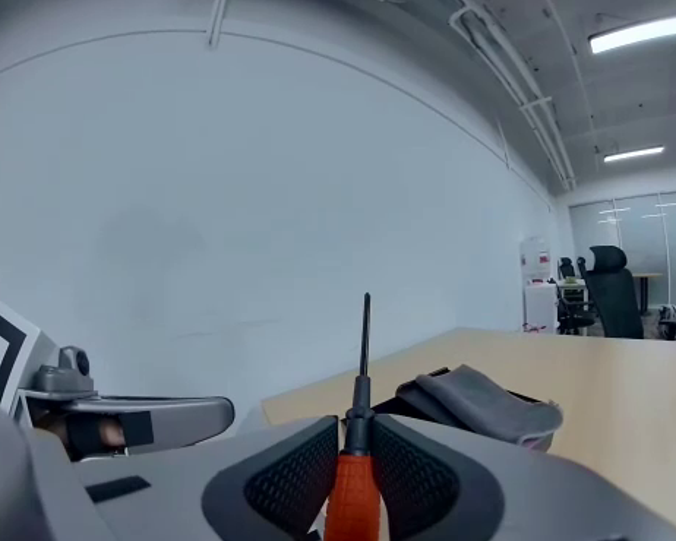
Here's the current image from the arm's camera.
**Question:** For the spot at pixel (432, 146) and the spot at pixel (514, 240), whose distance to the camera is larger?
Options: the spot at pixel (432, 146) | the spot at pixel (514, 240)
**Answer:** the spot at pixel (514, 240)

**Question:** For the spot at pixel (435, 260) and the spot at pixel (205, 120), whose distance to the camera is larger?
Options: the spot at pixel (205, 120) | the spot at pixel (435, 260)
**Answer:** the spot at pixel (435, 260)

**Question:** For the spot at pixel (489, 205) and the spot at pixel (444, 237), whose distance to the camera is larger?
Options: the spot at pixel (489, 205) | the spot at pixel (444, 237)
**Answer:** the spot at pixel (489, 205)

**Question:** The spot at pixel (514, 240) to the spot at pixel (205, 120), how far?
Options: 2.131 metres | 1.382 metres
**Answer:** 2.131 metres

